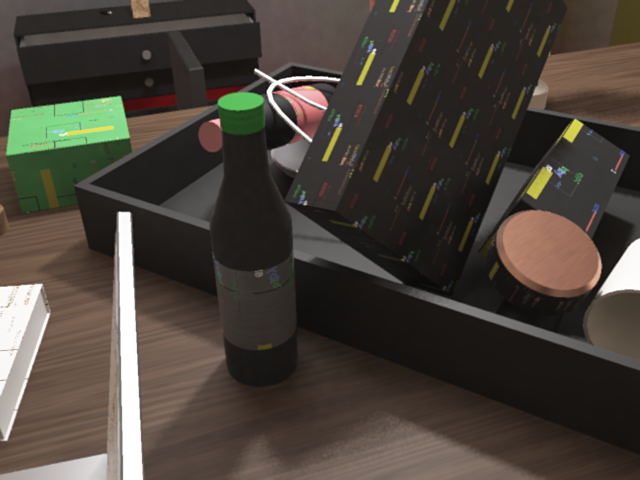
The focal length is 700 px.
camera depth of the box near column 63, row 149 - 30.2 inches
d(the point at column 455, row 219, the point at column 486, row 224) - 6.0 inches
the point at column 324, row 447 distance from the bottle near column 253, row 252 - 6.0 inches
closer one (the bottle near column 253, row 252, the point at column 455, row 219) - the bottle near column 253, row 252
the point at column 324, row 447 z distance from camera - 20.1 inches
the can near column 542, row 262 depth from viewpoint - 21.2 inches
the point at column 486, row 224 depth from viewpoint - 29.6 inches
